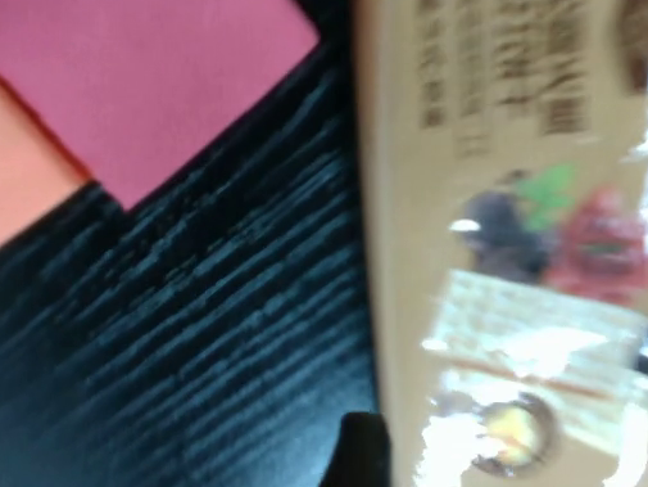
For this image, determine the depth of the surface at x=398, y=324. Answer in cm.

14.2 cm

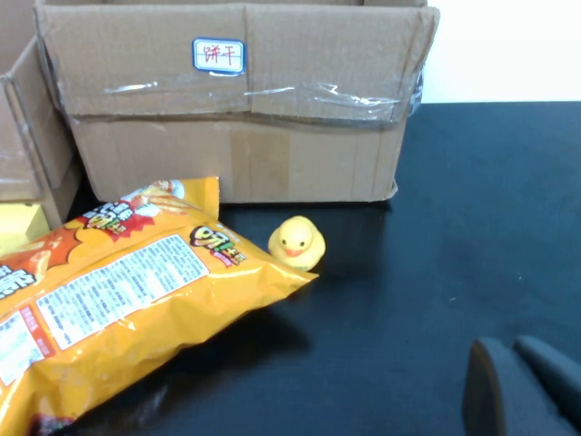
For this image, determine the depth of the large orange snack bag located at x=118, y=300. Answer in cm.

34.9 cm

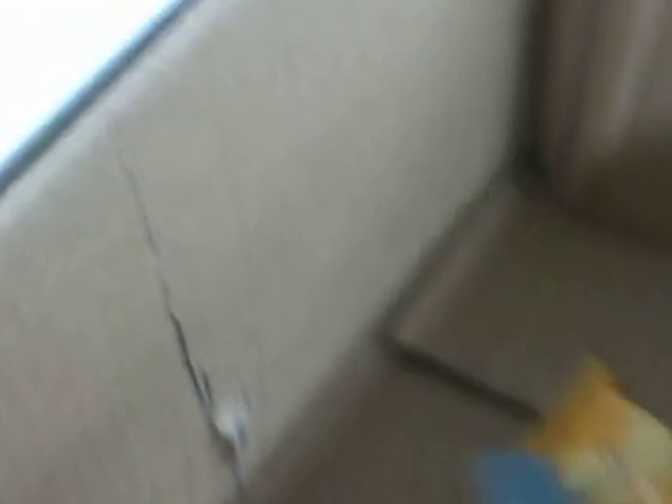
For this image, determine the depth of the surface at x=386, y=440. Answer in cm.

43.1 cm

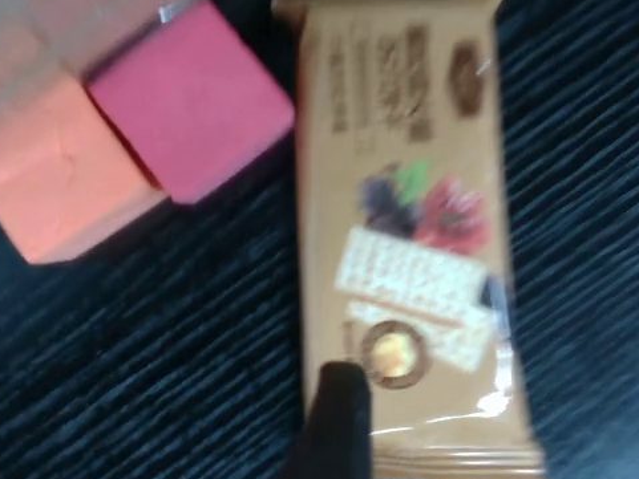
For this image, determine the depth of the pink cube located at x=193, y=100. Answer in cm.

19.9 cm

